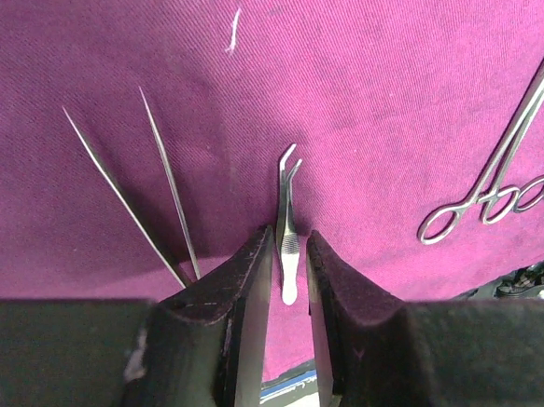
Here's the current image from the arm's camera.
The separation between the fingertips and the tweezers seen at (177, 272) measures 1.8 in.
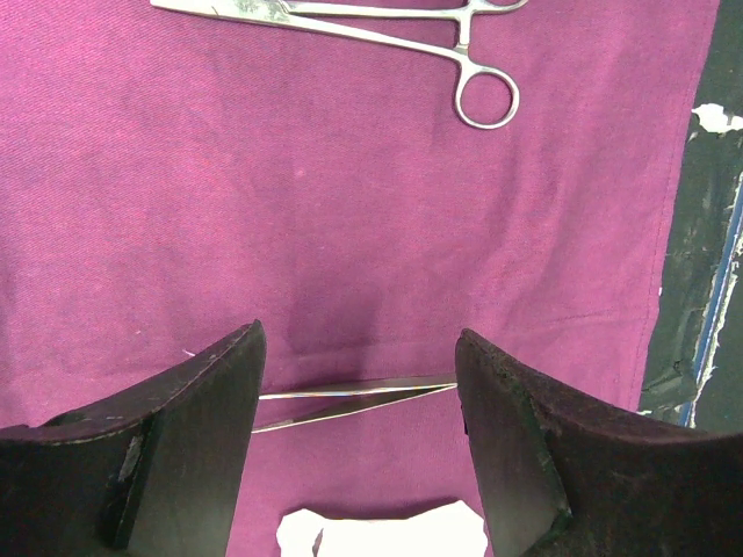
The separation between the fingertips and the tweezers seen at (375, 393) measures 2.8 in.
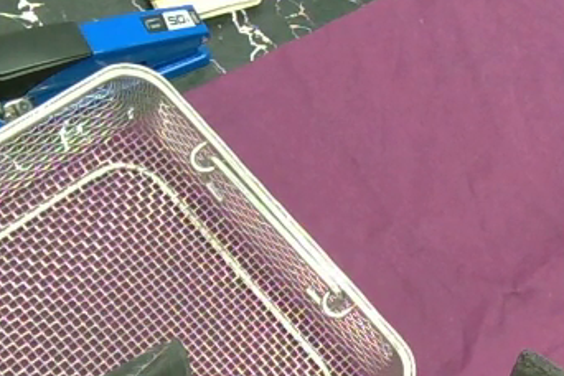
The separation between the fingertips and the blue stapler seen at (25, 68) measures 12.1 in.
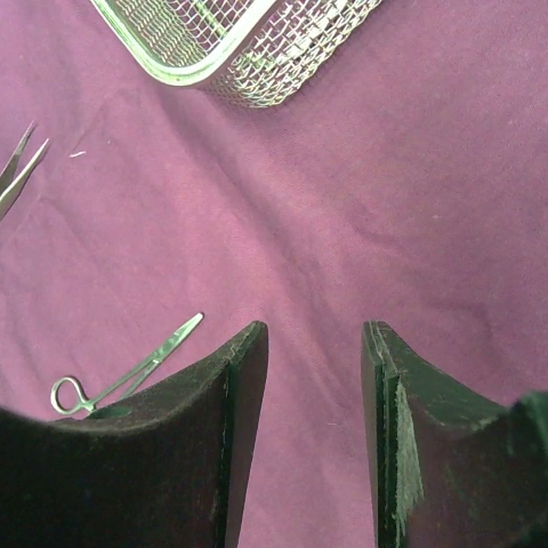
The separation between the fingertips and the tweezers seen at (8, 187) measures 10.7 in.
